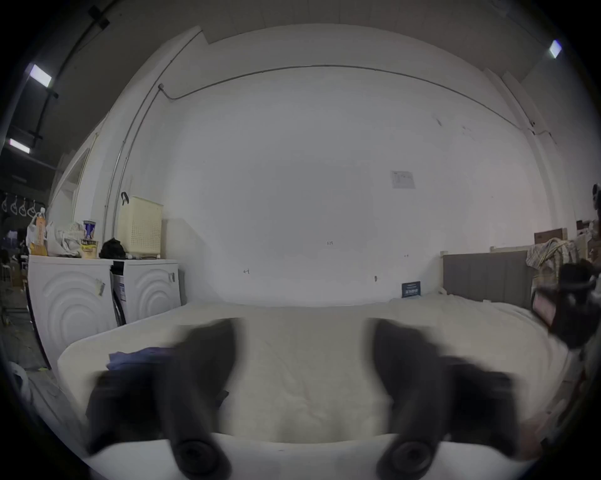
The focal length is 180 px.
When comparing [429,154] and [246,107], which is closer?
[429,154]

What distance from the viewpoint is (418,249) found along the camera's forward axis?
122.8cm

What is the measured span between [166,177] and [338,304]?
211.6 cm

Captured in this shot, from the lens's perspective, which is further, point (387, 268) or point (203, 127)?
point (203, 127)

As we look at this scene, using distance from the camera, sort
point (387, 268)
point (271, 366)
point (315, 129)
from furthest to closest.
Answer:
point (315, 129)
point (387, 268)
point (271, 366)

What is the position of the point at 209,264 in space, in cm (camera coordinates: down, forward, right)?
(20.4, 136.5, -76.3)

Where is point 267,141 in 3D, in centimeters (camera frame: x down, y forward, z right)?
(-89.1, 142.2, -29.6)

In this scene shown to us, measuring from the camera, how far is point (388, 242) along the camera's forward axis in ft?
4.128

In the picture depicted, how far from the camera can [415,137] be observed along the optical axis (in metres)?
1.315

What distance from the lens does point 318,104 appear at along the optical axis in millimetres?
1418

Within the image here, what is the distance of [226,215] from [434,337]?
1.569 m

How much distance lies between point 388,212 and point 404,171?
0.435 meters

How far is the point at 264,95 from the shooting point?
148.8cm

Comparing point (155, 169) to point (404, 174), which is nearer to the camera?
point (404, 174)

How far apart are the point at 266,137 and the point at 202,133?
795 mm

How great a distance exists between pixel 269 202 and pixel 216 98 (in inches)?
65.40

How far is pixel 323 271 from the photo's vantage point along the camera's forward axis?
50.37 inches

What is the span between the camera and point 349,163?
134.1 cm

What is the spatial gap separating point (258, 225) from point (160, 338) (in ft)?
3.360

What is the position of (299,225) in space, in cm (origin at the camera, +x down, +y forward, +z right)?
(-11.6, 132.8, -1.3)

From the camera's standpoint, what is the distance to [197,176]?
1.462 metres

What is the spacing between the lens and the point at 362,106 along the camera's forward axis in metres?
1.384

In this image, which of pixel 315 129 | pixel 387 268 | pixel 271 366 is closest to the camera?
pixel 271 366
